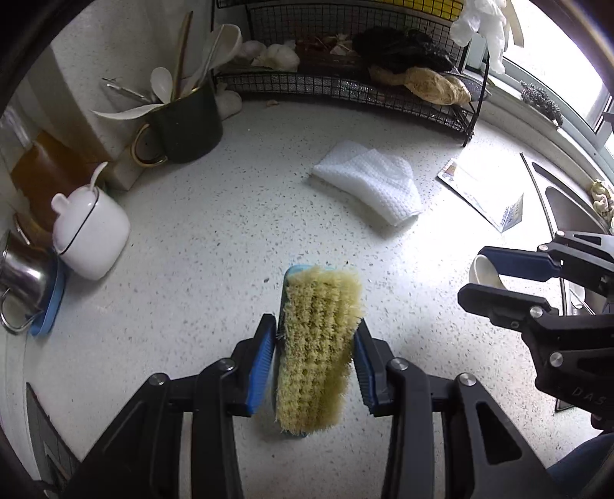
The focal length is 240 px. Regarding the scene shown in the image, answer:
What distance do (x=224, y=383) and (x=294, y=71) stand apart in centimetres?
35.4

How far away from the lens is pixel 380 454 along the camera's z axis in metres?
0.120

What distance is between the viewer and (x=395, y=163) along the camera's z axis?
0.227m

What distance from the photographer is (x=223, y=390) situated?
0.061m

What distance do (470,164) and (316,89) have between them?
23.5 cm

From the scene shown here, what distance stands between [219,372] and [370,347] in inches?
2.15

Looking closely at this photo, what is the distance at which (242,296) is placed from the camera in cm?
17.8

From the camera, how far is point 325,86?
26.0 cm

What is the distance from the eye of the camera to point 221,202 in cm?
22.0

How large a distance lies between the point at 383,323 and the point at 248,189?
0.580ft

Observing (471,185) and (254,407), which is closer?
(254,407)

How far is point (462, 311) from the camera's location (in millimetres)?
164

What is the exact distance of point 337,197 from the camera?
218mm

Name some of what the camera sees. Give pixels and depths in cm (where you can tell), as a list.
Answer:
- scrubbing brush (318, 345): 9.2 cm
- spoon (485, 271): 13.3 cm
- sink (567, 207)

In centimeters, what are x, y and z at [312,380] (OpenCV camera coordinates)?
(0.1, 4.9, 8.7)

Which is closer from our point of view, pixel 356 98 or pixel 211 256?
pixel 211 256

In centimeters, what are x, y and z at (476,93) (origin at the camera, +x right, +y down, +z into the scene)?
(22.7, -22.6, 20.0)

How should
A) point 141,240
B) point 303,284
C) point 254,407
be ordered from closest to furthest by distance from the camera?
point 254,407 → point 303,284 → point 141,240
